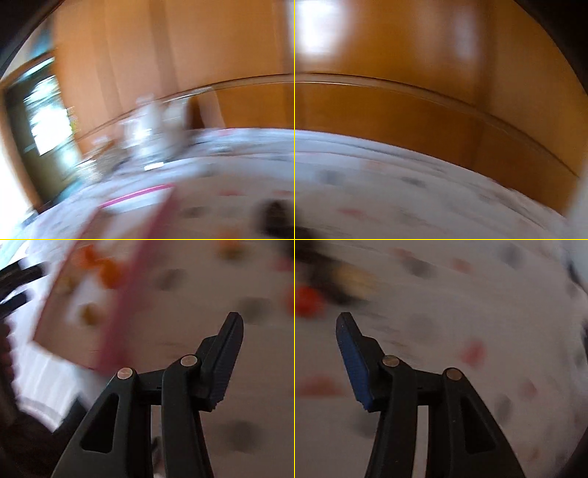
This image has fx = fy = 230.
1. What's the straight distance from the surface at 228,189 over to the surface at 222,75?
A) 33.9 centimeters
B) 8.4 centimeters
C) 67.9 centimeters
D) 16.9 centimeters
A
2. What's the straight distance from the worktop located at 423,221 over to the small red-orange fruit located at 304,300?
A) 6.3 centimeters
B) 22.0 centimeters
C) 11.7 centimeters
B
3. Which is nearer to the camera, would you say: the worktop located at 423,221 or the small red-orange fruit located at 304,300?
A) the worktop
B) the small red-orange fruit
B
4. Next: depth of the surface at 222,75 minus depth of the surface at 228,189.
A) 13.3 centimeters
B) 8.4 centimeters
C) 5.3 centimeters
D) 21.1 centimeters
C
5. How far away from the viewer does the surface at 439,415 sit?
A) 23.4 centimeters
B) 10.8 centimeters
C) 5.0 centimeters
C
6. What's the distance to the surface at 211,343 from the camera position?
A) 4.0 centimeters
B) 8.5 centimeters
B
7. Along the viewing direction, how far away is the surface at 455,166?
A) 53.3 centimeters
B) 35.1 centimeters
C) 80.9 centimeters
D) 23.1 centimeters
B
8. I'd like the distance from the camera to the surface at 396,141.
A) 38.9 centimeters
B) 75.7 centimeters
A
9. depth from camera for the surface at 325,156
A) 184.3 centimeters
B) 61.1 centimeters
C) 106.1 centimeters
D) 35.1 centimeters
D
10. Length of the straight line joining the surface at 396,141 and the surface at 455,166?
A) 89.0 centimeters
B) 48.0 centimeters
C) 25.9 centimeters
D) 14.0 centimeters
D
